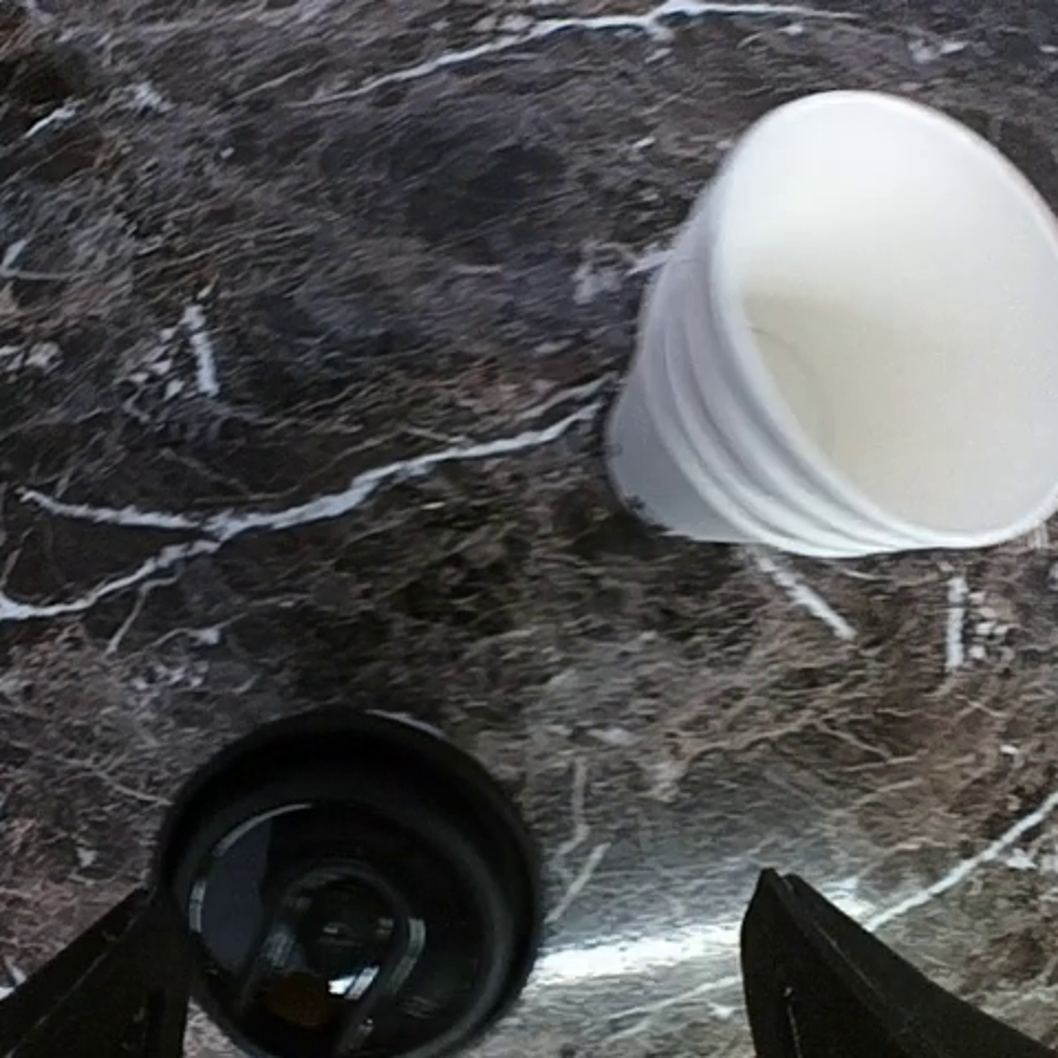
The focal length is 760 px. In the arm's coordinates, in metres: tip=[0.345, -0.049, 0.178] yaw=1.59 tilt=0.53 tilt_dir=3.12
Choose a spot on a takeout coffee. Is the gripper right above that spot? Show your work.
Takeout coffee: at (349, 893)
Going straight down, the gripper lands at: (462, 836)
Error right in the image: about -0.023 m
Error up in the image: about -0.012 m
Image right, in the arm's axes = (cos(yaw), sin(yaw)) = (cos(1.59), sin(1.59)) = (-0.019, 1.000)
Image up, in the arm's axes = (-sin(yaw), cos(yaw)) = (-1.000, -0.019)
Move = error right * image right + error up * image up = -0.023 * (-0.019, 1.000) + (-0.012) * (-1.000, -0.019) = (0.012, -0.023) m
Target = tip + move = (0.345, -0.049) + (0.012, -0.023) = (0.357, -0.072) m
Length of the move = sqrt(0.012^2 + (-0.023)^2) = 0.026 m
Lined up (within 0.02 m)? 0.026 >= 0.02, so no
